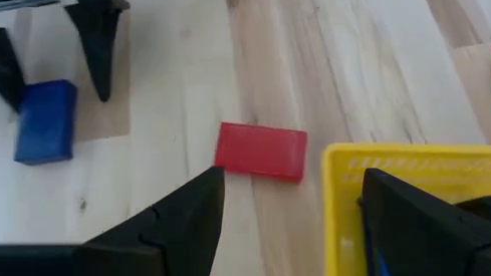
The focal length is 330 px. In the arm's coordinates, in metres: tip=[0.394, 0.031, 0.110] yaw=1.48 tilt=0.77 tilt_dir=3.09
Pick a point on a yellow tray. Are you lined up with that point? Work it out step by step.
Yellow tray: at (445, 179)
Going straight down, the gripper lands at: (288, 225)
Error right in the image ≈ 0.100 m
Error up in the image ≈ 0.025 m
Image right, in the arm's axes = (cos(yaw), sin(yaw)) = (cos(1.48), sin(1.48)) = (0.091, 0.996)
Image up, in the arm's axes = (-sin(yaw), cos(yaw)) = (-0.996, 0.091)
Move = error right × image right + error up × image up = 0.100 × (0.091, 0.996) + 0.025 × (-0.996, 0.091) = (-0.016, 0.102) m
Goal = tip + move = (0.394, 0.031) + (-0.016, 0.102) = (0.378, 0.133) m
Distance to move = √((-0.016)² + 0.102²) = 0.103 m
Lined up (within 0.02 m)? 0.103 ≥ 0.02, so no
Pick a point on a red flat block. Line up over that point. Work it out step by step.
Red flat block: at (261, 152)
Going straight down, the gripper lands at: (288, 225)
Error right in the image ≈ -0.017 m
Error up in the image ≈ 0.047 m
Image right, in the arm's axes = (cos(yaw), sin(yaw)) = (cos(1.48), sin(1.48)) = (0.091, 0.996)
Image up, in the arm's axes = (-sin(yaw), cos(yaw)) = (-0.996, 0.091)
Move = error right × image right + error up × image up = -0.017 × (0.091, 0.996) + 0.047 × (-0.996, 0.091) = (-0.048, -0.013) m
Goal = tip + move = (0.394, 0.031) + (-0.048, -0.013) = (0.346, 0.018) m
Distance to move = √((-0.048)² + (-0.013)²) = 0.050 m
Lined up before the move (within 0.02 m)? 0.050 ≥ 0.02, so no
